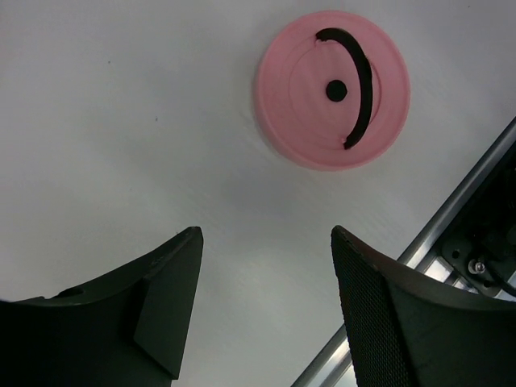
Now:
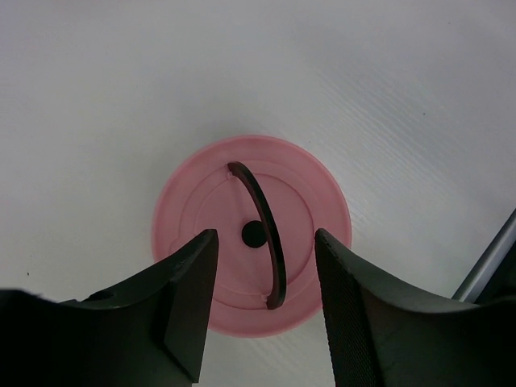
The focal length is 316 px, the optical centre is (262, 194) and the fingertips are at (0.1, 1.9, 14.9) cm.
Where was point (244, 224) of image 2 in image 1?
[328, 82]
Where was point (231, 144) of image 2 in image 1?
[325, 16]
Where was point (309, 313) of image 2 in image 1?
[375, 154]
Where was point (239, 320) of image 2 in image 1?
[322, 157]
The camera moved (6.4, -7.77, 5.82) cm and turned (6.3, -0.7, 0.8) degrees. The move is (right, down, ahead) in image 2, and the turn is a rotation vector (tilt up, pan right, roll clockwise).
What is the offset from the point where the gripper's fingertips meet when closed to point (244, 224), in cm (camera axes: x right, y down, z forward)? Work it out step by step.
In image 1: (328, 82)
Lens distortion: small
Without the rotation = (328, 82) rotated by (-6.3, 0.7, -0.8) degrees = (329, 119)
Disparity in y = 119 - 224 = -105 px
Pixels from centre = 119 - 194 = -75 px
Depth = (focal length · move down - pixels from centre · move ahead) / disparity = (316 · (-7.77) - (-75) · 5.82) / (-105) = (-2455.32 - (-436.5)) / (-105) = -2018.82 / (-105) = 19.2 cm
Right of the camera = (x - centre x) · depth / focal length = (244 - 262) · 19.2 / 316 = -1.1 cm
Down from the camera = (y - centre y) · depth / focal length = (224 - 194) · 19.2 / 316 = 1.8 cm
Offset = (right, down, depth) - fingertips = (-1.1, 1.8, 19.2) - (0.1, 1.9, 14.9) = (-1.2, -0.1, 4.3) cm
Between the fingers? no
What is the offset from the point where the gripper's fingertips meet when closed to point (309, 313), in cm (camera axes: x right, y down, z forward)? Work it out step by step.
In image 1: (375, 154)
Lens distortion: small
Without the rotation = (375, 154) rotated by (-6.3, 0.7, -0.8) degrees = (378, 187)
Disparity in y = 187 - 313 = -126 px
Pixels from centre = 187 - 194 = -7 px
Depth = (focal length · move down - pixels from centre · move ahead) / disparity = (316 · (-7.77) - (-7) · 5.82) / (-126) = (-2455.32 - (-40.74)) / (-126) = -2414.58 / (-126) = 19.2 cm
Right of the camera = (x - centre x) · depth / focal length = (309 - 262) · 19.2 / 316 = 2.9 cm
Down from the camera = (y - centre y) · depth / focal length = (313 - 194) · 19.2 / 316 = 7.2 cm
Offset = (right, down, depth) - fingertips = (2.9, 7.2, 19.2) - (0.1, 1.9, 14.9) = (2.8, 5.3, 4.3) cm
Between the fingers? no
